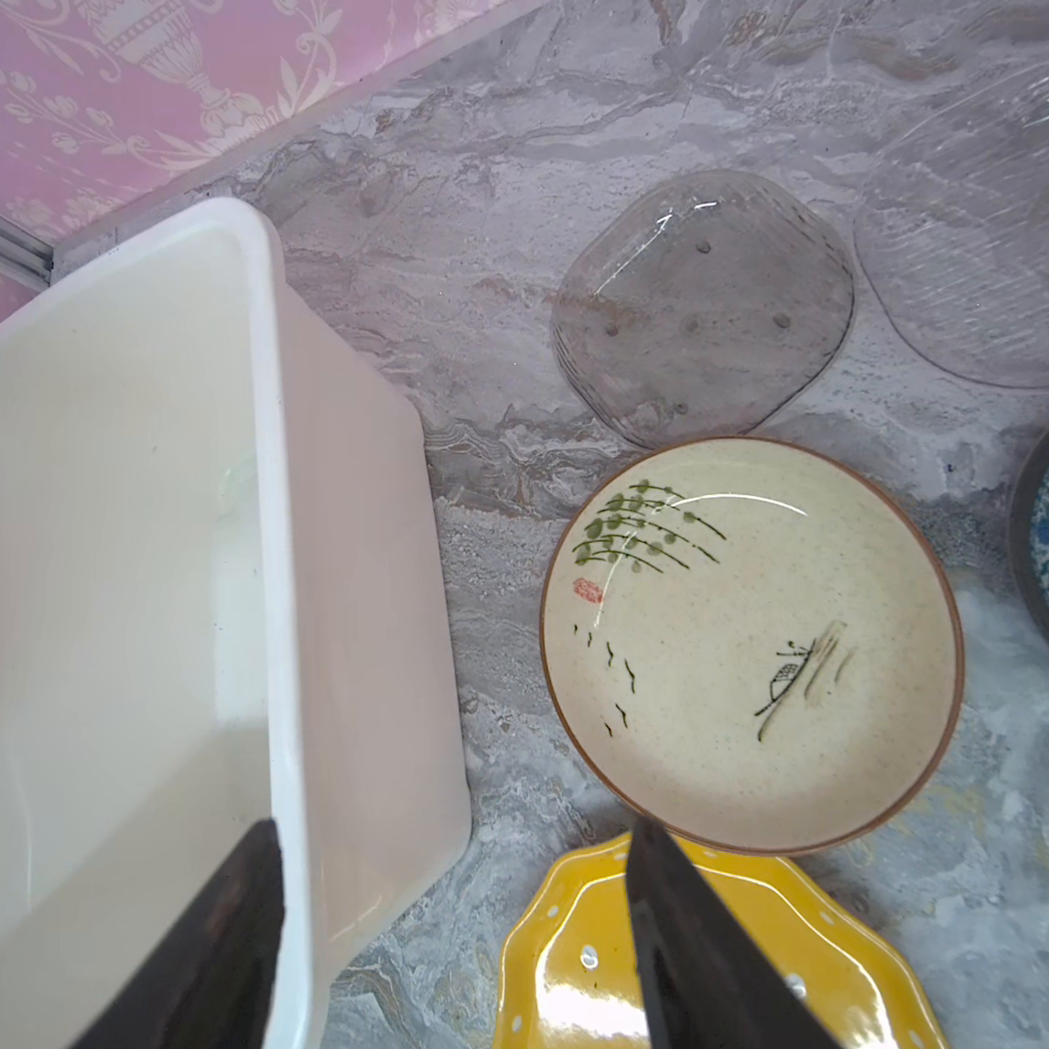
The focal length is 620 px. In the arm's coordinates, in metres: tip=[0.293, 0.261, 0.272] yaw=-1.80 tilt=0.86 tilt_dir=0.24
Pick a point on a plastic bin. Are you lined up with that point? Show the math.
Plastic bin: at (185, 670)
Spot straight below the gripper: (677, 737)
Offset right in the image ≈ -0.311 m
Offset up in the image ≈ 0.035 m
Image right, in the arm's axes = (cos(yaw), sin(yaw)) = (cos(-1.80), sin(-1.80)) = (-0.227, -0.974)
Image up, in the arm's axes = (-sin(yaw), cos(yaw)) = (0.974, -0.227)
Move = offset right × image right + offset up × image up = -0.311 × (-0.227, -0.974) + 0.035 × (0.974, -0.227) = (0.105, 0.295) m
New position = tip + move = (0.293, 0.261) + (0.105, 0.295) = (0.398, 0.556) m
Distance to move = √(0.105² + 0.295²) = 0.313 m
Lined up (within 0.02 m)? 0.313 ≥ 0.02, so no
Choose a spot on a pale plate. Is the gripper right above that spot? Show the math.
Pale plate: at (752, 640)
Spot straight below the gripper: (677, 737)
Offset right in the image ≈ 0.040 m
Offset up in the image ≈ 0.043 m
Image right, in the arm's axes = (cos(yaw), sin(yaw)) = (cos(-1.80), sin(-1.80)) = (-0.227, -0.974)
Image up, in the arm's axes = (-sin(yaw), cos(yaw)) = (0.974, -0.227)
Move = offset right × image right + offset up × image up = 0.040 × (-0.227, -0.974) + 0.043 × (0.974, -0.227) = (0.033, -0.049) m
New position = tip + move = (0.293, 0.261) + (0.033, -0.049) = (0.326, 0.212) m
Distance to move = √(0.033² + (-0.049)²) = 0.059 m
Lined up (within 0.02 m)? 0.059 ≥ 0.02, so no
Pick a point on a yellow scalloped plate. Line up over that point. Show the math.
Yellow scalloped plate: at (569, 983)
Spot straight below the gripper: (677, 737)
Offset right in the image ≈ -0.062 m
Offset up in the image ≈ -0.111 m
Image right, in the arm's axes = (cos(yaw), sin(yaw)) = (cos(-1.80), sin(-1.80)) = (-0.227, -0.974)
Image up, in the arm's axes = (-sin(yaw), cos(yaw)) = (0.974, -0.227)
Move = offset right × image right + offset up × image up = -0.062 × (-0.227, -0.974) + (-0.111) × (0.974, -0.227) = (-0.094, 0.086) m
New position = tip + move = (0.293, 0.261) + (-0.094, 0.086) = (0.199, 0.347) m
Distance to move = √((-0.094)² + 0.086²) = 0.127 m
Lined up already (within 0.02 m)? 0.127 ≥ 0.02, so no
